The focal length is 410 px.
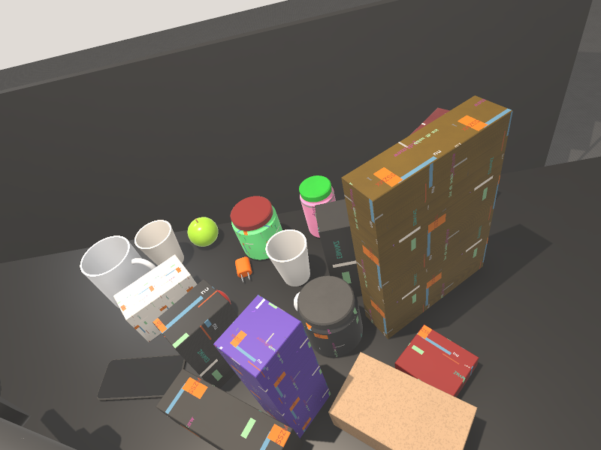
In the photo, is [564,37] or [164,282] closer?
[164,282]

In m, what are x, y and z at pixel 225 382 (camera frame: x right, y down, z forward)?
(-0.116, 0.244, 0.630)

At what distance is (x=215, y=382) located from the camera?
0.611m

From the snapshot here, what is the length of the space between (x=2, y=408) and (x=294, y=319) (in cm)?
25.9

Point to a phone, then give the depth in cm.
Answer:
(140, 377), 66.0 cm

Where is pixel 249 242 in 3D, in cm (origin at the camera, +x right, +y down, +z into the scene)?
(-9.4, 3.2, 74.6)

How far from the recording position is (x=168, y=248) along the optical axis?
0.773m

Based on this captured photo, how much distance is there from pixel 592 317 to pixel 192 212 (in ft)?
3.473

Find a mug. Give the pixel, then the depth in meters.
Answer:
(109, 259), 0.784 meters

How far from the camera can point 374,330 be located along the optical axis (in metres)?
0.640

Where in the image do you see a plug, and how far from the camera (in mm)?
(243,268), 758 mm

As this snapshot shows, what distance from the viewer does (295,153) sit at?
45.13 inches

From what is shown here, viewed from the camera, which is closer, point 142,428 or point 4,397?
point 142,428

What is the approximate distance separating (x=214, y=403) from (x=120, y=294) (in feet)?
0.899

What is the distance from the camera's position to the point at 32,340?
30.26 inches

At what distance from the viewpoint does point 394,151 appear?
1.500ft

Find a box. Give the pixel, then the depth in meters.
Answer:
[200, 331], 0.537 meters

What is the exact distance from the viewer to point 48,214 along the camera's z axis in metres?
1.279

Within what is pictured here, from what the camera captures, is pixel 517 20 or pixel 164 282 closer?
pixel 164 282

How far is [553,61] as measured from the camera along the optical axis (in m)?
0.980

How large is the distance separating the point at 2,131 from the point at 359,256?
104.0 centimetres
